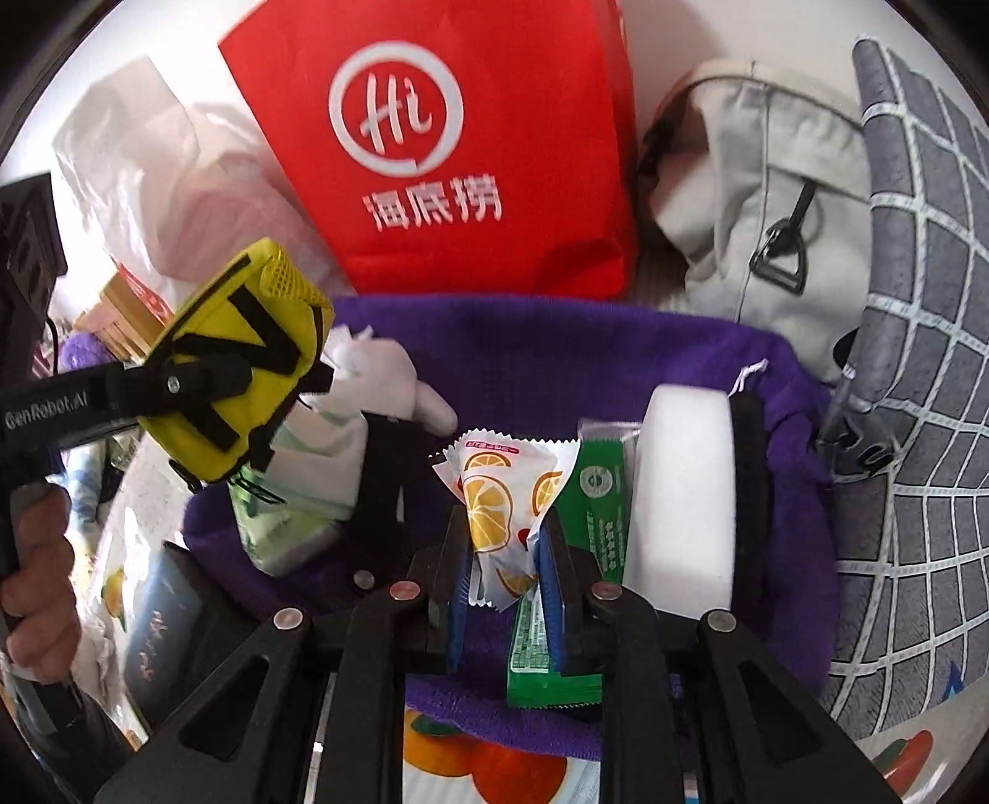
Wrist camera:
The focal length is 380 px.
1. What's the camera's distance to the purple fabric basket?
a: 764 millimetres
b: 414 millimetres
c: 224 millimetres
c
